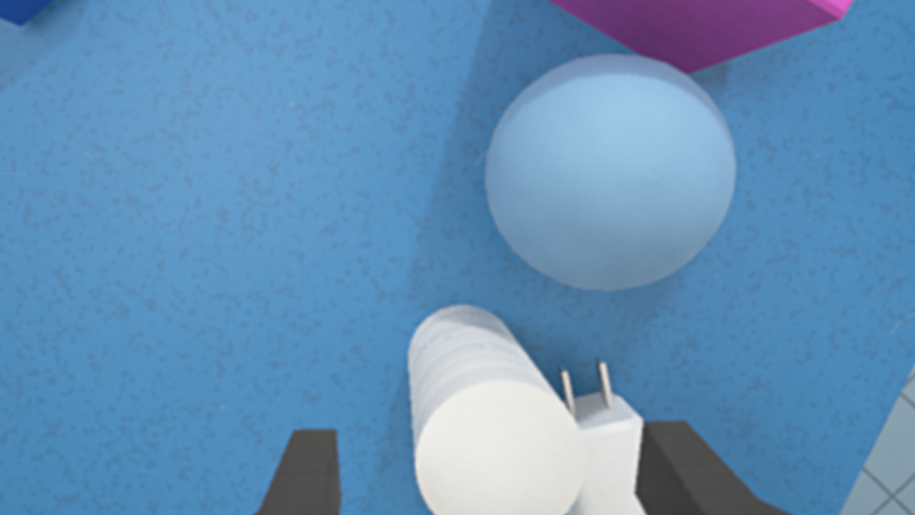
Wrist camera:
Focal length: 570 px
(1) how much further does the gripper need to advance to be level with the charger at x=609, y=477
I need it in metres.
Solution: Looks like 0.054 m.
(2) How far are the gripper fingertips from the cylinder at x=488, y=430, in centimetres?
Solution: The gap is 1.4 cm.
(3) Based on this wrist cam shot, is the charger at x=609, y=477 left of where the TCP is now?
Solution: Nope
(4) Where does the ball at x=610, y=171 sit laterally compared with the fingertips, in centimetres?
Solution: Should be 3.2 cm right.
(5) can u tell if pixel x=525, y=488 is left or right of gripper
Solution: For pixel x=525, y=488, it's right.
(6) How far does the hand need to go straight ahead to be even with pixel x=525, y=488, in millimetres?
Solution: Around 11 mm forward.
